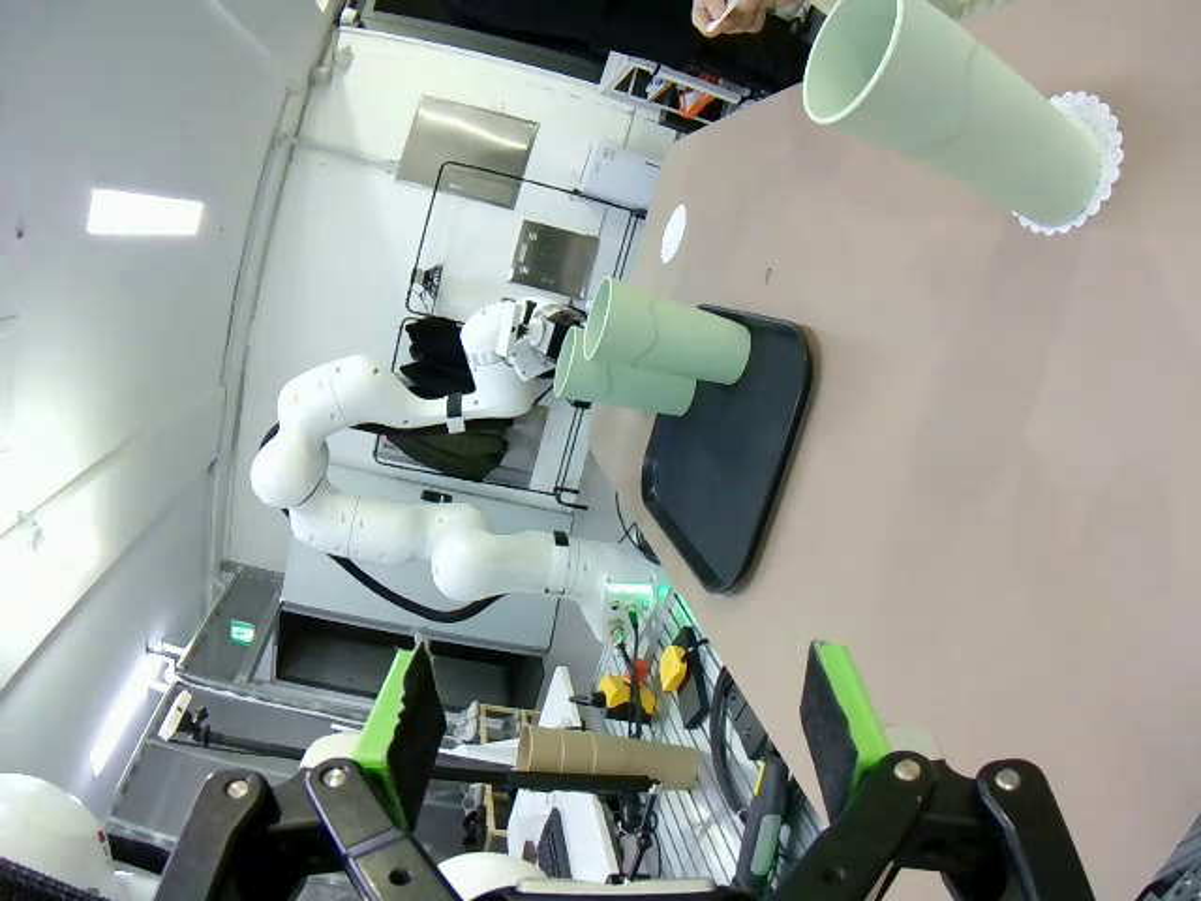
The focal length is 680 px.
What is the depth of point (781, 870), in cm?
63.9
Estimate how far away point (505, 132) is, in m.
4.004
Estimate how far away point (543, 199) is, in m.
4.159
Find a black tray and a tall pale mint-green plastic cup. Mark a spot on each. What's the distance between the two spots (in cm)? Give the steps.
Black tray: at (715, 464), depth ≈ 71.0 cm
Tall pale mint-green plastic cup: at (897, 76), depth ≈ 24.1 cm
Offset in the image plane ≈ 16.7 cm
Depth offset = 71.0 - 24.1 = 46.9 cm
Distance = √(offset in the image plane² + depth offset²) = √(16.7² + 46.9²) = 49.8 cm
